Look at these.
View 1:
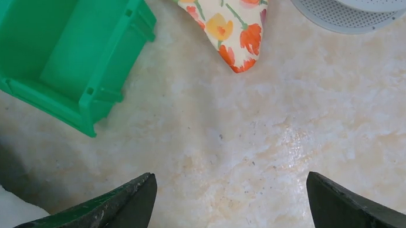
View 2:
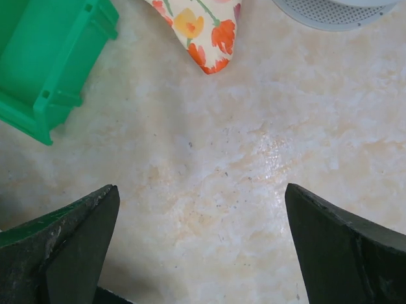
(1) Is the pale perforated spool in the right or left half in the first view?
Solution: right
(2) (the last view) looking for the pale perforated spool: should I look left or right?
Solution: right
